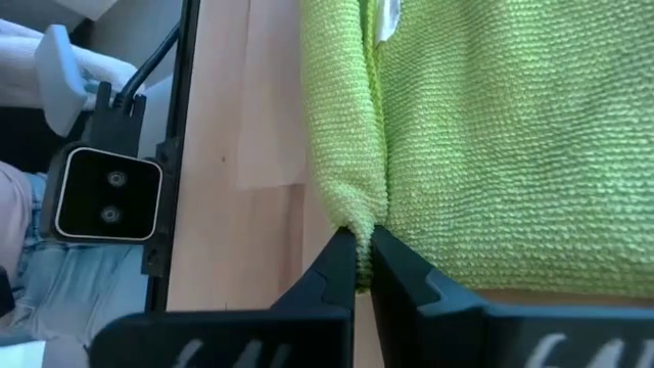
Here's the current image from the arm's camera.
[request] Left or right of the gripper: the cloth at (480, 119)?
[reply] Right
